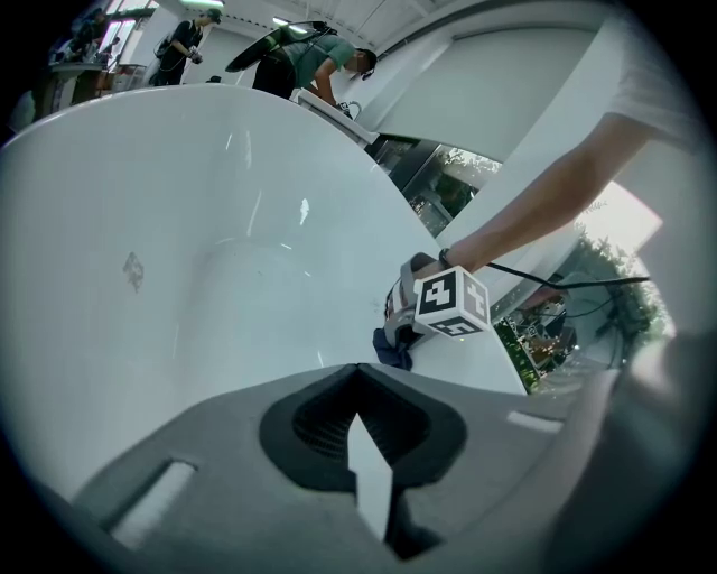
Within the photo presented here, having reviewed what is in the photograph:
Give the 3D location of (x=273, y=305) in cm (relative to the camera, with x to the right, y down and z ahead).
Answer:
(-26.5, 6.7, 50.6)

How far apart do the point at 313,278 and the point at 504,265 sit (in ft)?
1.949

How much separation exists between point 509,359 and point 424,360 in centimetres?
15.8

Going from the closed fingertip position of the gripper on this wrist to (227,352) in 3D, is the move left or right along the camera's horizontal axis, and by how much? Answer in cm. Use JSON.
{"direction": "left", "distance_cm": 32.2}

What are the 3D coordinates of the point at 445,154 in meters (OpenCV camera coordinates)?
(0.582, -0.864, 0.883)

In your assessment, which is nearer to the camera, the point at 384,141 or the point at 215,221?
the point at 215,221

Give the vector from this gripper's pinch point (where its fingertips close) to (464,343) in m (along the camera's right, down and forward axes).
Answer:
(0.185, 0.053, 0.157)

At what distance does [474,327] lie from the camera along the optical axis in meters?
0.176

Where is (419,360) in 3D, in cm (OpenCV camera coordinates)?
(12.9, 15.7, 32.3)

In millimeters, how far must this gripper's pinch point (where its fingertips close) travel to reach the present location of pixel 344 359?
376

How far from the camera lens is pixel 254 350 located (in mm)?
386

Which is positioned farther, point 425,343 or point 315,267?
point 315,267

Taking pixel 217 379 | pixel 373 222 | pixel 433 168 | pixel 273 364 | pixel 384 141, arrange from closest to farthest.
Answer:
pixel 217 379, pixel 273 364, pixel 373 222, pixel 433 168, pixel 384 141

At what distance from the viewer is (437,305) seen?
0.621ft

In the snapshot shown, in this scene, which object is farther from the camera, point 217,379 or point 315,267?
point 315,267

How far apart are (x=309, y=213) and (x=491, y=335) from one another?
2.303 ft

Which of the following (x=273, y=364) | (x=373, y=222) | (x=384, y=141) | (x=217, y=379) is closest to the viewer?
(x=217, y=379)

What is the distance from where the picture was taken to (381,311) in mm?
430

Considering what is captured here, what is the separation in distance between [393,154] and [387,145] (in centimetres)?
21.7

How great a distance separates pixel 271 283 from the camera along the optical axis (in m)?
0.552

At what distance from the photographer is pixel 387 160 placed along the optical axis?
1319mm

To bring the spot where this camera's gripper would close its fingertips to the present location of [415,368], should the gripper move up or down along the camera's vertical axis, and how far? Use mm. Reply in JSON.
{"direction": "down", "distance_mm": 122}

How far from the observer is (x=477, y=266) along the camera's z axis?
0.220 m

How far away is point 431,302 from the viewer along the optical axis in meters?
0.200

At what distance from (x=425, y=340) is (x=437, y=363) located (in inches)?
2.04

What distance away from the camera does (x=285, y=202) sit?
0.604m

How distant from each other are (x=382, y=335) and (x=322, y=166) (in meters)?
0.682
